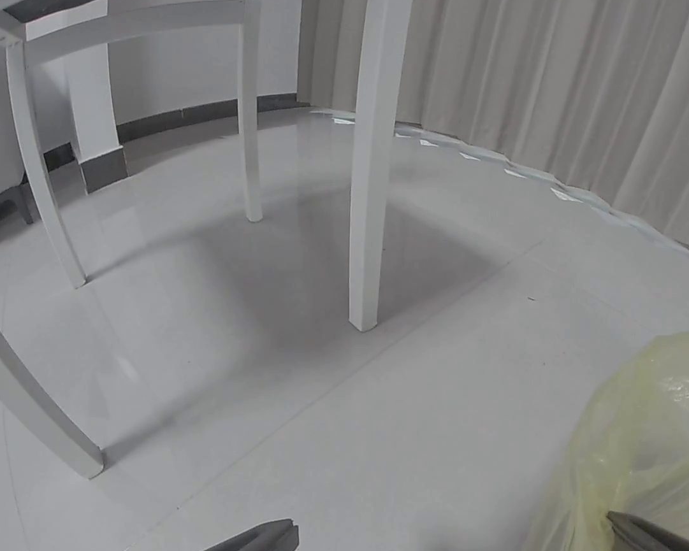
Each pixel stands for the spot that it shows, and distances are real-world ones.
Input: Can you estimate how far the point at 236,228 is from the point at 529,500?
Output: 25.0 inches
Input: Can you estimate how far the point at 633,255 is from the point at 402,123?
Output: 47.9 inches
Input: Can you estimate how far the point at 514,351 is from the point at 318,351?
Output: 9.8 inches
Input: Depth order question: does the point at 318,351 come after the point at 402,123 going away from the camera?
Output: no
